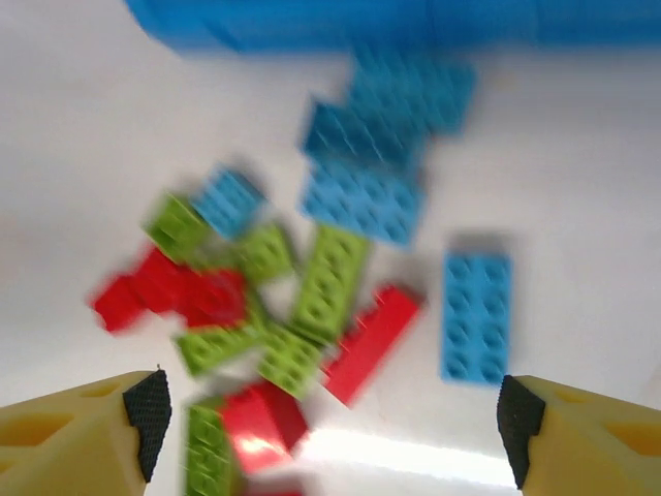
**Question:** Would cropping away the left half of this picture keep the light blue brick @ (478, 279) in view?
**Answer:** yes

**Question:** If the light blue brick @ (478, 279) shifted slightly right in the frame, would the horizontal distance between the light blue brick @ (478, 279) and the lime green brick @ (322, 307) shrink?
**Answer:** no

